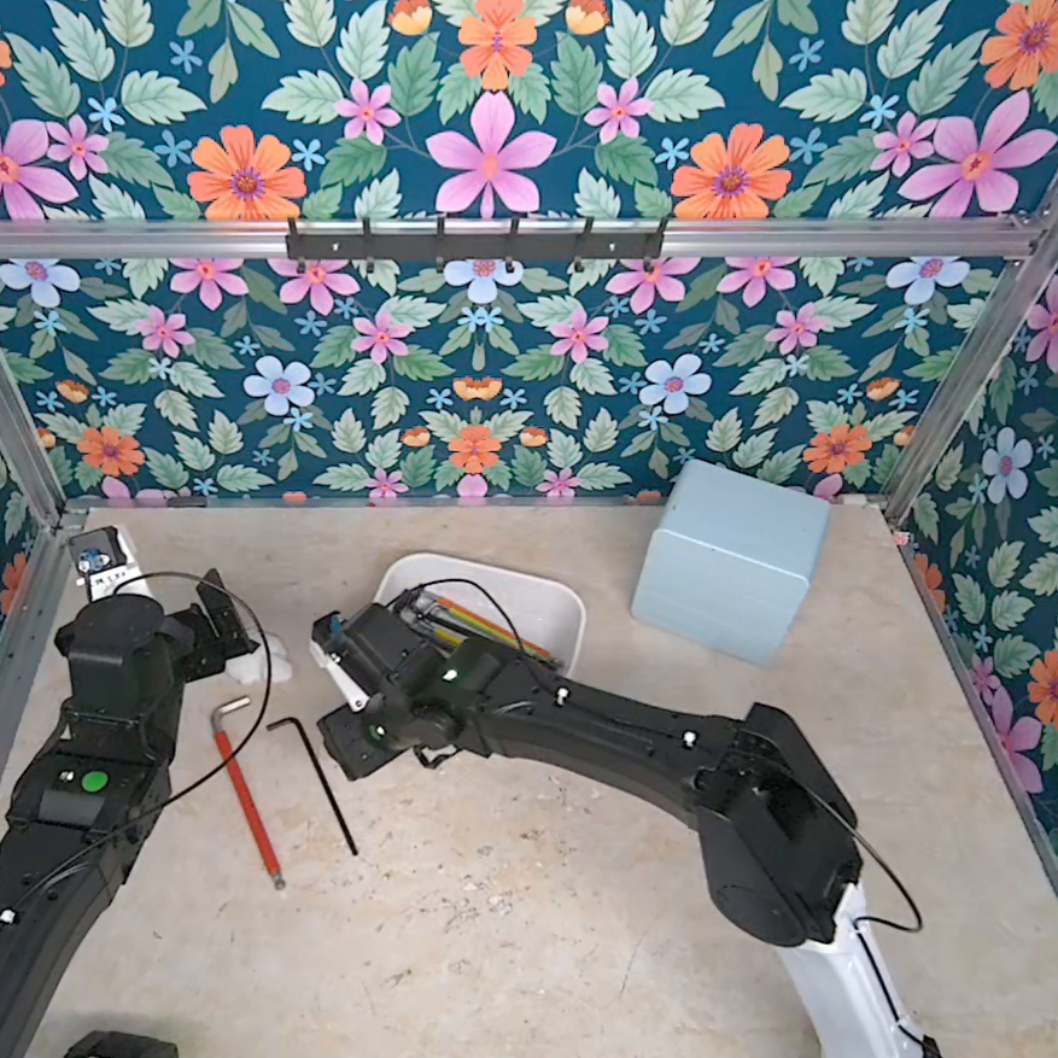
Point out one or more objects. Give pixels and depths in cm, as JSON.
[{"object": "pale blue stacked box", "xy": [735, 562], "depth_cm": 94.9}, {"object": "thin black hex key", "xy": [320, 773], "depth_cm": 96.8}, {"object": "red handled hex key", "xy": [221, 738], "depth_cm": 99.4}]
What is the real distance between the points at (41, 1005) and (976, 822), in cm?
91.9
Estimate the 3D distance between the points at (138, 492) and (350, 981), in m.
0.74
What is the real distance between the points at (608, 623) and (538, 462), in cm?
26.3
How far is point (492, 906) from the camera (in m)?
0.88
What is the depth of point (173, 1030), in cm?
81.8
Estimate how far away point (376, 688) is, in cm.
72.8
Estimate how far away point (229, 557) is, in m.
1.18
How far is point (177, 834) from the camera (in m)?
0.93
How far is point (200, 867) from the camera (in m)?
0.91
